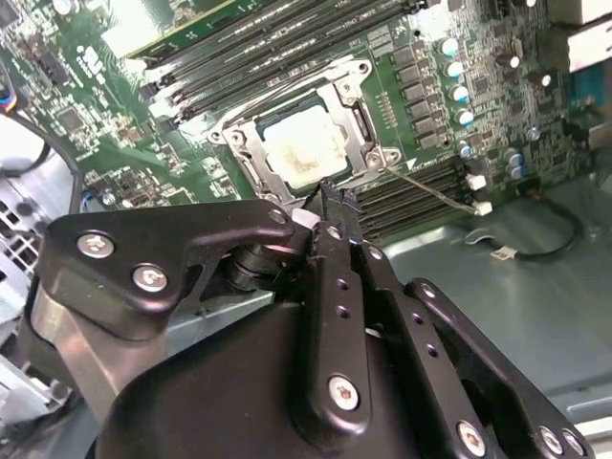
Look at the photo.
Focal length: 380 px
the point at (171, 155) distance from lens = 23.5 cm
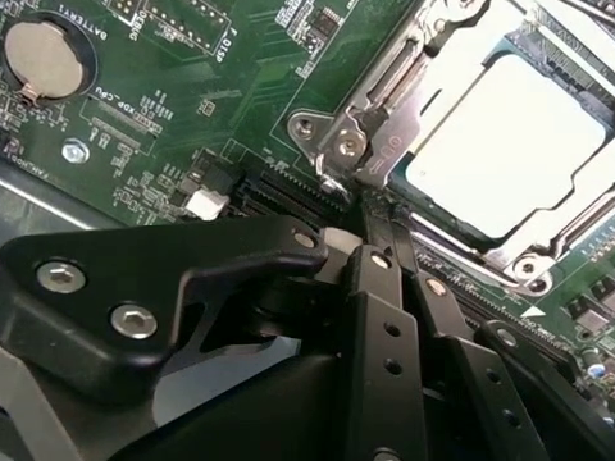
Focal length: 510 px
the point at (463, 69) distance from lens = 12.6 cm
